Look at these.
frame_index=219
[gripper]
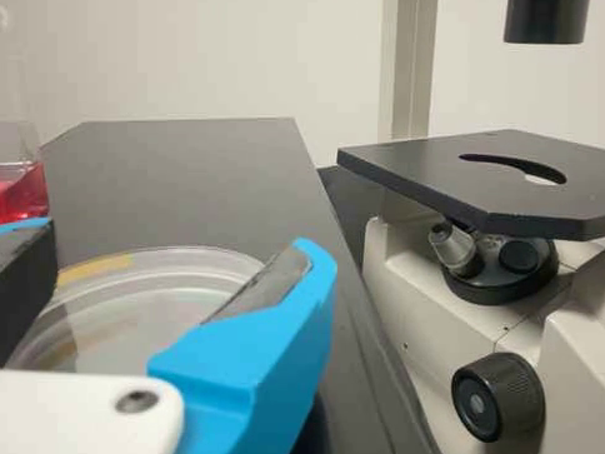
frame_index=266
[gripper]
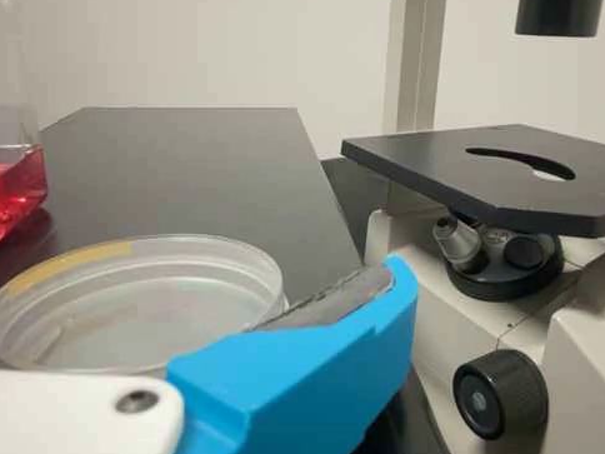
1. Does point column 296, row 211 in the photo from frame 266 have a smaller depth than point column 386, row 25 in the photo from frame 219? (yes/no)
yes
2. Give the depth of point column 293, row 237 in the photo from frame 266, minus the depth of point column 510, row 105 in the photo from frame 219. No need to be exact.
-0.52 m
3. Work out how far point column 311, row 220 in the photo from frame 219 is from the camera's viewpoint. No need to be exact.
0.33 m
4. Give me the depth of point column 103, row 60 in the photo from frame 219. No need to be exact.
0.94 m
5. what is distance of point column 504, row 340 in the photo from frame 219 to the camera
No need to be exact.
0.32 m
